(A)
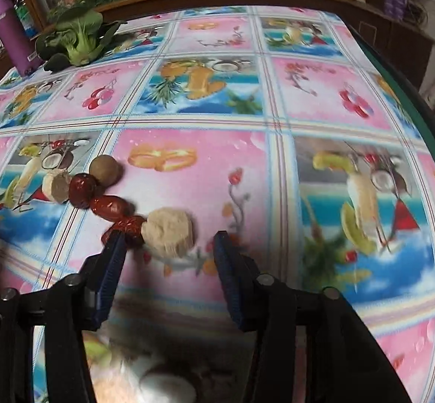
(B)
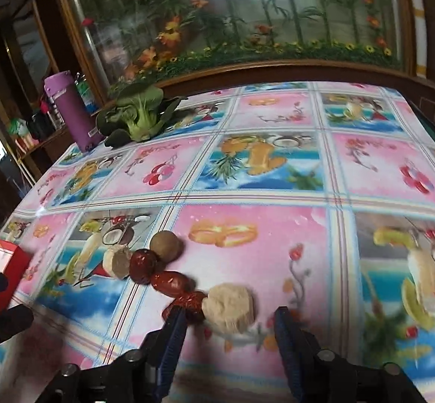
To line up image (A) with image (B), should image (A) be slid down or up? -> down
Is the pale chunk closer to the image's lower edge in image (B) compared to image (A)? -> yes
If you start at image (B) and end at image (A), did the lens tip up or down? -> down
